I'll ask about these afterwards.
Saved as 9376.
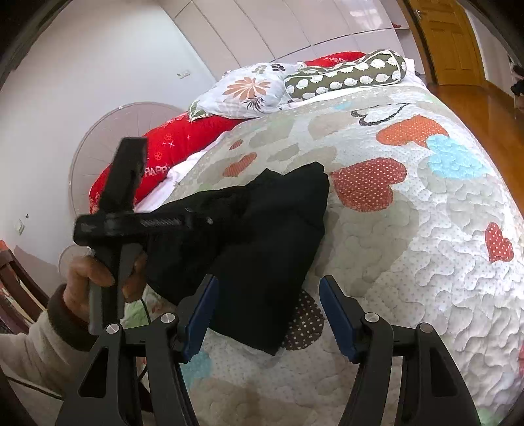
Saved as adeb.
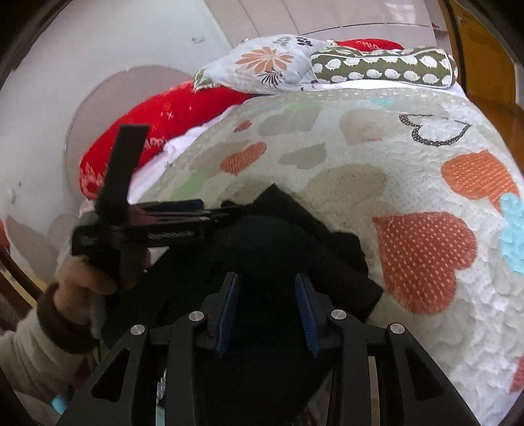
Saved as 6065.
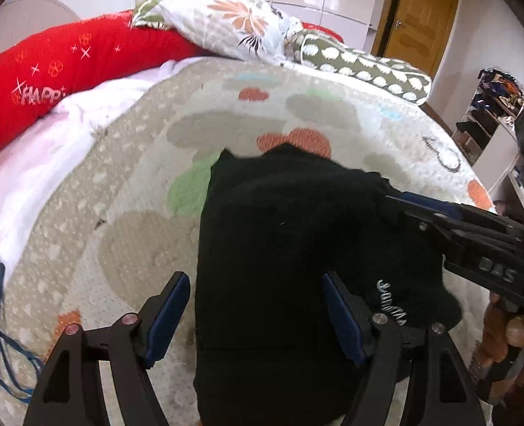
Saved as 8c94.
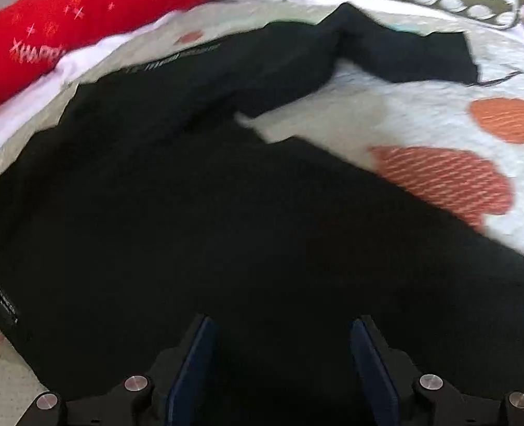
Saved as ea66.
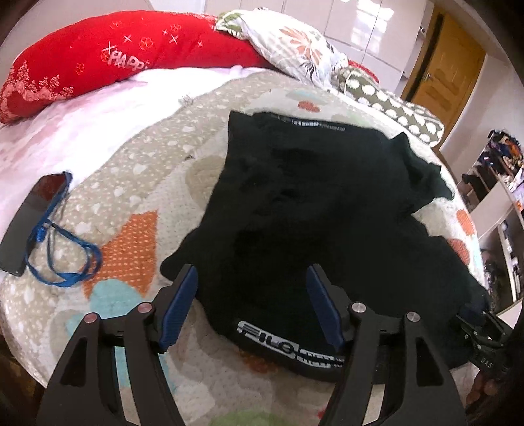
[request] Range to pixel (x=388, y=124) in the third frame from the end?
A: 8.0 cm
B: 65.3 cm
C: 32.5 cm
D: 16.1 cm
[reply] C
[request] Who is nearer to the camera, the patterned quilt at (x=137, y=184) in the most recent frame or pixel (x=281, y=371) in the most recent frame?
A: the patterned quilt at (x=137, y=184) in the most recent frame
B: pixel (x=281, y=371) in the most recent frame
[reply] B
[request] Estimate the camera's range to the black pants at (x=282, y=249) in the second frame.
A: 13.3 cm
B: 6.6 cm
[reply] A
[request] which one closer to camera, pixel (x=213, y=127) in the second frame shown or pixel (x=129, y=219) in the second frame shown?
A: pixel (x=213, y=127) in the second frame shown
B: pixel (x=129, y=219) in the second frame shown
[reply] B
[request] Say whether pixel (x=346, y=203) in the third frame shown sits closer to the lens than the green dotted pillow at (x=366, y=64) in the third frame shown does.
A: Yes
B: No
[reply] A
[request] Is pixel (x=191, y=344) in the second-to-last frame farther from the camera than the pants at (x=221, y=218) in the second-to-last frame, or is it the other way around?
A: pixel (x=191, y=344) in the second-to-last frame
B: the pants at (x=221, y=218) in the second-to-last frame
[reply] B
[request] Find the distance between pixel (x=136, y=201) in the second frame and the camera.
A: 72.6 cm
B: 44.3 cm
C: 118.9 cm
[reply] B
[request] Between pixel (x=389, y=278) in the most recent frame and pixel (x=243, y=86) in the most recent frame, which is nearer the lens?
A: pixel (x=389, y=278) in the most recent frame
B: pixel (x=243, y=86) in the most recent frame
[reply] A
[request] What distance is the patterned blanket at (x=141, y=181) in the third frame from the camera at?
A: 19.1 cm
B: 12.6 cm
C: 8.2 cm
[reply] A
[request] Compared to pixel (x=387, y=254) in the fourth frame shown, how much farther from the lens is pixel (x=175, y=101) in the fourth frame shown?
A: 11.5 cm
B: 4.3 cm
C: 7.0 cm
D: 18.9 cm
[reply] A
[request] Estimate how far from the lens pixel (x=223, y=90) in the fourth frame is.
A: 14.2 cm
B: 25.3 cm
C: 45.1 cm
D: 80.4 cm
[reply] B
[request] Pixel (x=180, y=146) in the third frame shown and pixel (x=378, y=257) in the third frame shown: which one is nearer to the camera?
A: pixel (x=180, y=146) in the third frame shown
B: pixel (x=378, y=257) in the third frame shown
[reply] B
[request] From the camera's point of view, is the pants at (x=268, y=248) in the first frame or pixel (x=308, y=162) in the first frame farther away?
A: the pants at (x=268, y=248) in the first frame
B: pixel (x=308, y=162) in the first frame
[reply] B
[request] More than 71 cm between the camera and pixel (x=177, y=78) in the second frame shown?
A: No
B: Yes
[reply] B
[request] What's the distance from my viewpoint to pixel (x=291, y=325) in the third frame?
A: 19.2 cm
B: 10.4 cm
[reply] B
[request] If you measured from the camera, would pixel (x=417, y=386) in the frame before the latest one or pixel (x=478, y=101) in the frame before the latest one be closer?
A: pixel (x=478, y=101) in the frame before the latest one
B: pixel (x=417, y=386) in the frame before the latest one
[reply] B
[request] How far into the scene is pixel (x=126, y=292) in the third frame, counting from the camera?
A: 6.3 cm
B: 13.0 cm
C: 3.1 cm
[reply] B
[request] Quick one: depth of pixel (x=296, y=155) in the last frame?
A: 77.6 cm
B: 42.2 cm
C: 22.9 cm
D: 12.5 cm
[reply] C
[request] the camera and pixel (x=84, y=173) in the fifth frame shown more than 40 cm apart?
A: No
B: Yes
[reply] A
